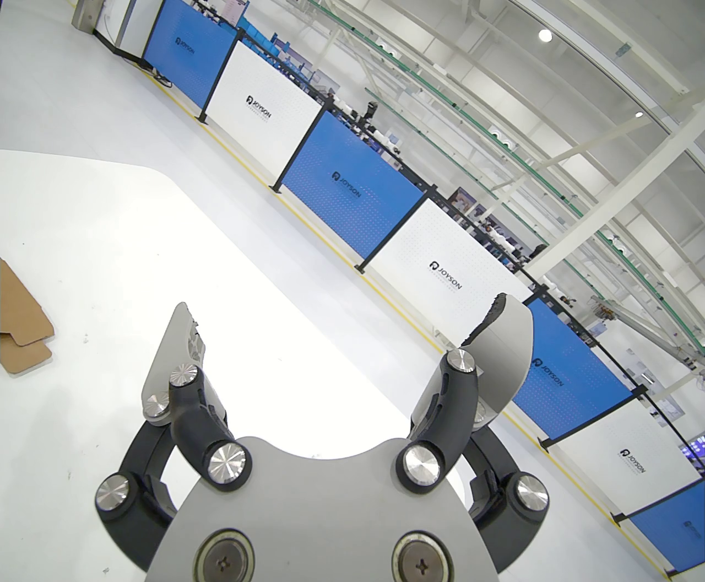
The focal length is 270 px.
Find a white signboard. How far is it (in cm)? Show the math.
Pixel: (255, 103)
Endpoints: (234, 139), (284, 76)
Size in the image = √((284 - 234)² + (139 - 76)²) = 80 px
Real size ≈ 90.1 cm
Distance = focal length × real size / size in the image = 270 × 90.1 / 80 = 304.1 cm
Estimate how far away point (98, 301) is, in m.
0.35
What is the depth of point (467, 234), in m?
2.54
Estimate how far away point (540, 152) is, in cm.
443.8
